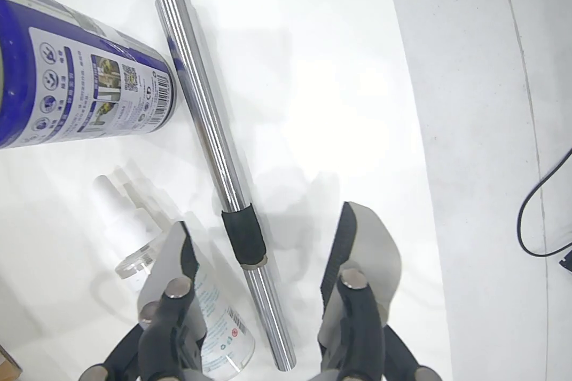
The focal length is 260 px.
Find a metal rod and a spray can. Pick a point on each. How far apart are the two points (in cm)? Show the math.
Metal rod: at (216, 141), depth: about 12.8 cm
Spray can: at (46, 67), depth: about 6.3 cm
Difference across the image: about 3.0 cm
Depth difference = 12.8 - 6.3 = 6.5 cm
Total distance = sqrt(difference across the image^2 + depth difference^2) = sqrt(3.0^2 + 6.5^2) = 7.2 cm
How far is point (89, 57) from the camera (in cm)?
7.6
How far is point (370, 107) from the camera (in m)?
0.129
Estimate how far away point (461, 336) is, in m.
0.812
